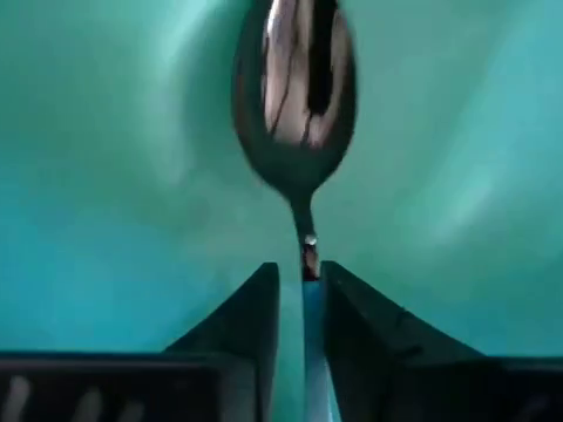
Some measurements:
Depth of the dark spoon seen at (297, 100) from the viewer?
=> 0.094 m.
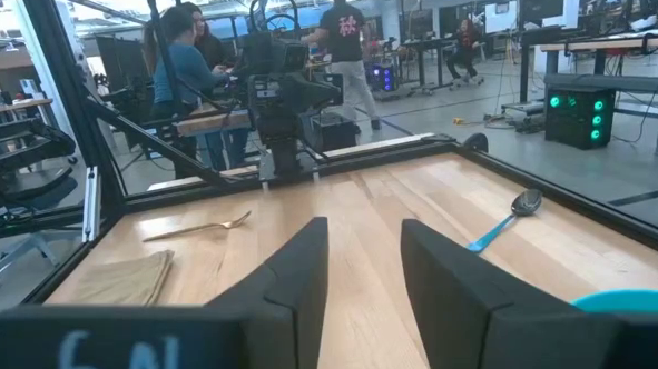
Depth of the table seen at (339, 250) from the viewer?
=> 0.488 m.
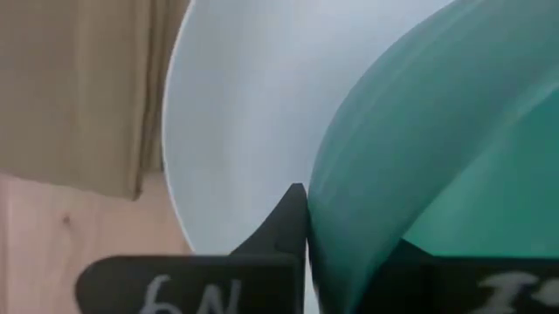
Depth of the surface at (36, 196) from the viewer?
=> 0.145 m.
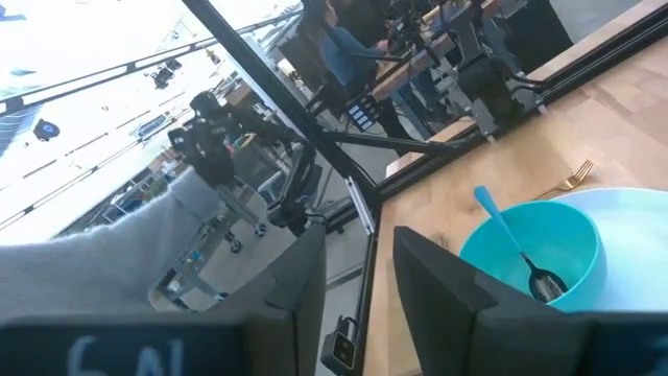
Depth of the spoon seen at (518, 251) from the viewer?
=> 0.429 m.
